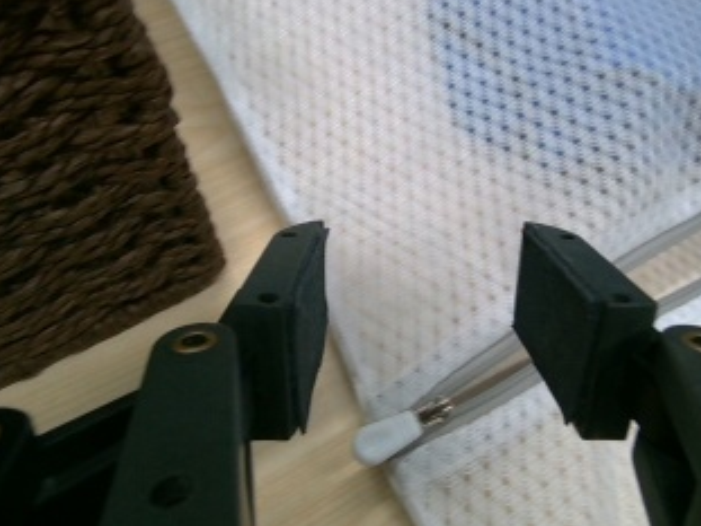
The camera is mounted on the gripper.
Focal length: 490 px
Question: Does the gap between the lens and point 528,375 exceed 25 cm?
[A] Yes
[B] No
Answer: [B] No

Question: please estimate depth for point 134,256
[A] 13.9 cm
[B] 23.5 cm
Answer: [A] 13.9 cm

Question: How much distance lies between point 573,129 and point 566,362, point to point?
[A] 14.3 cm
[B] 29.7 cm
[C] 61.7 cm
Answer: [A] 14.3 cm

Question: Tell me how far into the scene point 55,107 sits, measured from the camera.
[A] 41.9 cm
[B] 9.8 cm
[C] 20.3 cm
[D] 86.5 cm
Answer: [B] 9.8 cm

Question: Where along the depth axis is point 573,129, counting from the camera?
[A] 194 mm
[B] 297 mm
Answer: [A] 194 mm

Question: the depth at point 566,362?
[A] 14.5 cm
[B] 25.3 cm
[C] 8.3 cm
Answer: [C] 8.3 cm

